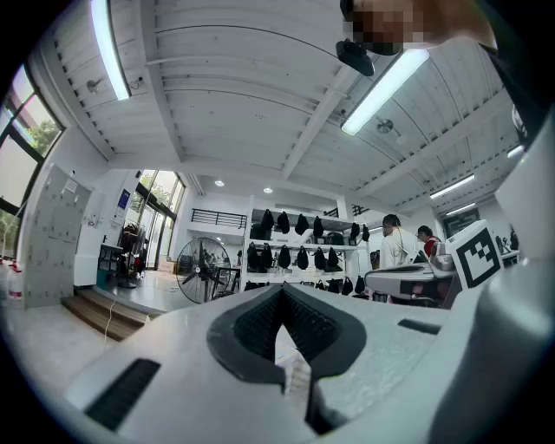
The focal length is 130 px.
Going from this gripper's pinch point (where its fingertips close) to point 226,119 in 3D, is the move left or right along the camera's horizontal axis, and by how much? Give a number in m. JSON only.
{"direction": "left", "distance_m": 0.703}

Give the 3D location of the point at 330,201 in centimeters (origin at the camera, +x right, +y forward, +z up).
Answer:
(245.0, 592.4, 84.2)

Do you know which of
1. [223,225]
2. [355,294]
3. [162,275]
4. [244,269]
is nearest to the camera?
[244,269]

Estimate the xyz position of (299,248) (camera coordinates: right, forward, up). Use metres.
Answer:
(0.258, 1.603, -0.363)

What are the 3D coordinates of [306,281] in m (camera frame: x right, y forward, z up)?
(0.334, 1.483, -0.751)

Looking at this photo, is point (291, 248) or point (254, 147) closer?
point (291, 248)

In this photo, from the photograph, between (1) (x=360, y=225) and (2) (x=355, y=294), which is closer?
(2) (x=355, y=294)

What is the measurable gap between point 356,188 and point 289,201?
133.78 inches

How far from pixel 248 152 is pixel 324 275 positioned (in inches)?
87.44

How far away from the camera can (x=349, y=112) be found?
4.075 ft

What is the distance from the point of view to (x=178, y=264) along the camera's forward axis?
139.1 centimetres

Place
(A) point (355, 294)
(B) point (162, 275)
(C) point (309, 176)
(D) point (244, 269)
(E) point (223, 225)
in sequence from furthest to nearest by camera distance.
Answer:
(E) point (223, 225) > (B) point (162, 275) > (C) point (309, 176) > (A) point (355, 294) > (D) point (244, 269)

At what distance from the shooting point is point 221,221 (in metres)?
6.854

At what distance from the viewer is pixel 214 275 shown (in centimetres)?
140.4

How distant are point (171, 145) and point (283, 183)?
202.0 cm

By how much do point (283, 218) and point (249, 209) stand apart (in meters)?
0.427

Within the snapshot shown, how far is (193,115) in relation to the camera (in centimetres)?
130.9

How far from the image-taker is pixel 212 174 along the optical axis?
7.163 feet

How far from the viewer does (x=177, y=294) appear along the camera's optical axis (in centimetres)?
225.3

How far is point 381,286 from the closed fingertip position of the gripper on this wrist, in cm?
14.8

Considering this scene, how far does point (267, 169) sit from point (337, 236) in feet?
5.660

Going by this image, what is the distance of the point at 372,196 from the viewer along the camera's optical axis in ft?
10.128

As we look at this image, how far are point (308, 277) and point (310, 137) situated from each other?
5.903ft

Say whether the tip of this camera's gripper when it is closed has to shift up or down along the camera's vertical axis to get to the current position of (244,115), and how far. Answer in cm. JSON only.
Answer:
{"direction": "up", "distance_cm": 139.1}

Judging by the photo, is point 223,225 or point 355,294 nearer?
point 355,294

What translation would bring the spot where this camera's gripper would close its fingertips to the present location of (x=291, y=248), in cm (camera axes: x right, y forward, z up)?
(15.2, 149.1, -30.8)

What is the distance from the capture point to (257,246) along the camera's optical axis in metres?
1.523
